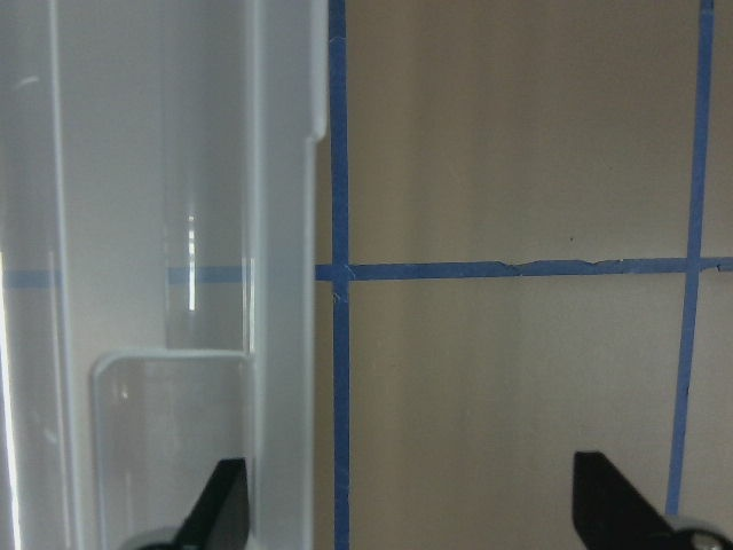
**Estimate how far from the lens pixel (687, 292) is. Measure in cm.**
36.1 cm

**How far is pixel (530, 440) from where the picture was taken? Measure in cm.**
36.2 cm

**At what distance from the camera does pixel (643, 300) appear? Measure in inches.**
14.1 in

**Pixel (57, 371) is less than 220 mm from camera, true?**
No

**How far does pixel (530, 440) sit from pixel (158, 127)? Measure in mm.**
307 mm

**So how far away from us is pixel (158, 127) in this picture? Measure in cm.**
30.2 cm

